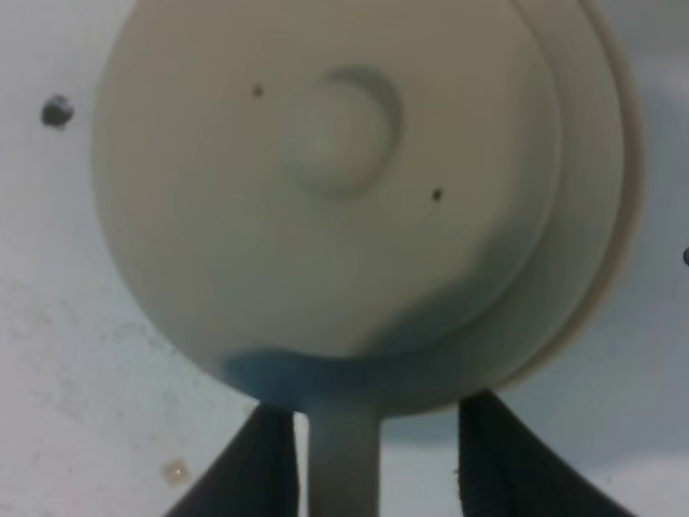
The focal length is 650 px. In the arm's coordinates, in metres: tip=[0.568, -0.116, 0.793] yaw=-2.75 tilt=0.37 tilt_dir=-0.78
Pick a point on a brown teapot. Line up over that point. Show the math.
Brown teapot: at (323, 184)
Going straight down, the gripper lands at: (361, 422)
Error right in the image ~ -0.008 m
Error up in the image ~ 0.044 m
Image right, in the arm's axes = (cos(yaw), sin(yaw)) = (cos(-2.75), sin(-2.75)) = (-0.924, -0.382)
Image up, in the arm's axes = (-sin(yaw), cos(yaw)) = (0.382, -0.924)
Move = error right * image right + error up * image up = -0.008 * (-0.924, -0.382) + 0.044 * (0.382, -0.924) = (0.024, -0.038) m
Goal = tip + move = (0.568, -0.116) + (0.024, -0.038) = (0.592, -0.154) m
Distance to move = sqrt(0.024**2 + (-0.038)**2) = 0.045 m
Lined up already (within 0.02 m)? 0.045 >= 0.02, so no
